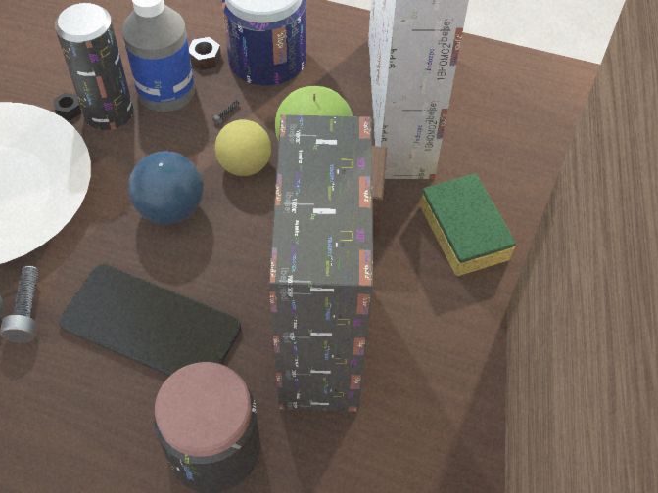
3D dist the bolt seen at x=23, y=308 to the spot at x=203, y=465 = 24.7 cm
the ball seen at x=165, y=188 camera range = 79.1 cm
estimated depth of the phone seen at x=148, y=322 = 77.6 cm
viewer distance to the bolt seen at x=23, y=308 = 76.7 cm
